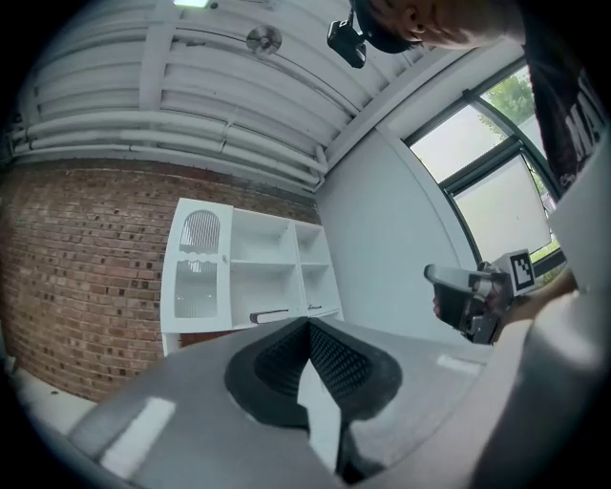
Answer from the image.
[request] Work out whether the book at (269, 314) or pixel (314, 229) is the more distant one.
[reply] pixel (314, 229)
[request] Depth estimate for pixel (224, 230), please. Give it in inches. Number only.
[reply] 27
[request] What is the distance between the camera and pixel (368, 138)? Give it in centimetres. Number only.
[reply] 114
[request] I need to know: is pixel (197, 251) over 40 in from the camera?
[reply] no
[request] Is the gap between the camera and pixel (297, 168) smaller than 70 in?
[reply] yes
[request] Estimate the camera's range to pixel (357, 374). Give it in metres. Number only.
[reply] 0.06
